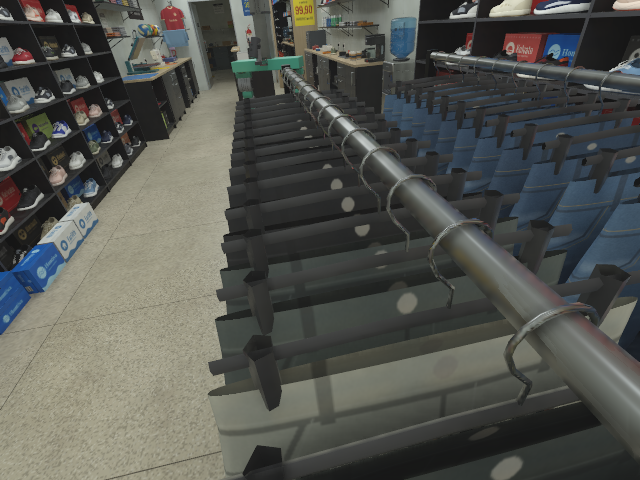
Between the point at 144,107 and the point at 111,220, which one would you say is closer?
the point at 111,220

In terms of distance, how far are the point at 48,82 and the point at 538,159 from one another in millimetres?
3966

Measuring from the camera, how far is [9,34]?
273.0 centimetres

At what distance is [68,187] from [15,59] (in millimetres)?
1106

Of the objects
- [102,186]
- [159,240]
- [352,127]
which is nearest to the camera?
[352,127]

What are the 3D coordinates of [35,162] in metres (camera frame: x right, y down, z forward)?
(-2.246, -0.612, 2.530)

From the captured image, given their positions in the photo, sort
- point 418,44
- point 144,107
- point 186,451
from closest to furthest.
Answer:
1. point 186,451
2. point 418,44
3. point 144,107

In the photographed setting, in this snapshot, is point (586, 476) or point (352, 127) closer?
point (586, 476)

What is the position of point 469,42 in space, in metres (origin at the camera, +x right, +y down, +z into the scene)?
(1.175, -1.552, 2.519)

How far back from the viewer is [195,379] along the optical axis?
156.9cm

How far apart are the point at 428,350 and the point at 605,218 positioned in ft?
1.443

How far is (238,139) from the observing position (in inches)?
30.74

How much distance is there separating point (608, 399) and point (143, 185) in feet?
13.856

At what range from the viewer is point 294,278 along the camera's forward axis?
28.5cm

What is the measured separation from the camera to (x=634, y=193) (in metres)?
0.494

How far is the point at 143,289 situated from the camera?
2.161 metres

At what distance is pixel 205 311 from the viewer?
1.947m

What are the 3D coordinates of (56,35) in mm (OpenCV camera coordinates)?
(-2826, -2193, 3437)

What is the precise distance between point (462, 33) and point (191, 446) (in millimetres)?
3498

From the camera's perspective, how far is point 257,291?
27.6 centimetres

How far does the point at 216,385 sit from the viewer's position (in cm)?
153.4

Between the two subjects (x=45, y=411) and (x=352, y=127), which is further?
(x=45, y=411)

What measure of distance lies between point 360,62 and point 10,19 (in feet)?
11.980
